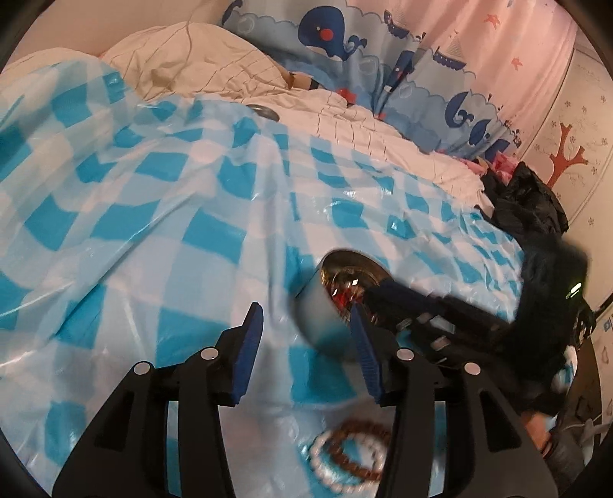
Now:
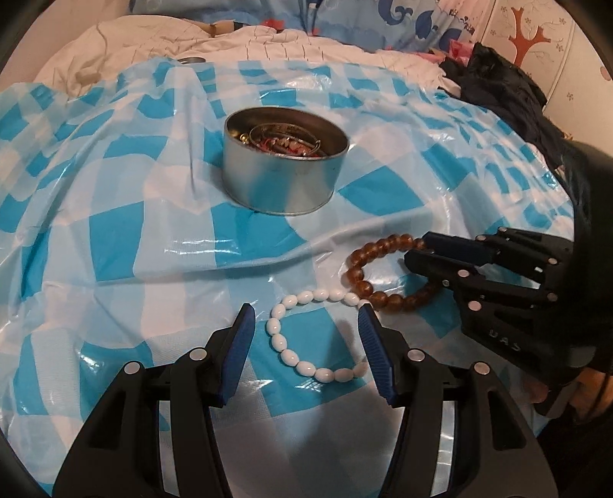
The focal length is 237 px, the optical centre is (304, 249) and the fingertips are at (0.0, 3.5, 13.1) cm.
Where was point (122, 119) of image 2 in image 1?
[205, 194]
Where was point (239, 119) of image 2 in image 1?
[328, 263]
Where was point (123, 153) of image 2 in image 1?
[205, 244]
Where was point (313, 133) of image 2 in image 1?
[376, 282]
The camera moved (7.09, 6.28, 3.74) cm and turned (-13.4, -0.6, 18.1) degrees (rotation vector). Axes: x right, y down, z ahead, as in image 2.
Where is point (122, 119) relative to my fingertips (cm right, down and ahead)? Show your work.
Match in image 1: (205, 194)
Lens distortion: too large to triangulate
Depth by eye ≈ 16.4 cm
Right of the camera ≈ -19.1 cm
Down from the camera ≈ -13.7 cm
From the fingertips = (right, down, depth) - fingertips = (-19.1, -13.7, 16.4) - (0.0, 3.5, 13.1) = (-19.1, -17.2, 3.3) cm
Between the fingers? no
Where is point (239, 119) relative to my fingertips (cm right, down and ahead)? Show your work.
Match in image 1: (328, 263)
Lens distortion: too large to triangulate
Depth by eye ≈ 17.1 cm
Right of the camera ≈ -5.4 cm
Down from the camera ≈ -10.9 cm
From the fingertips = (right, down, depth) - fingertips = (-5.4, -10.9, 17.1) - (0.0, 3.5, 13.1) = (-5.4, -14.4, 4.0) cm
Between the fingers? no
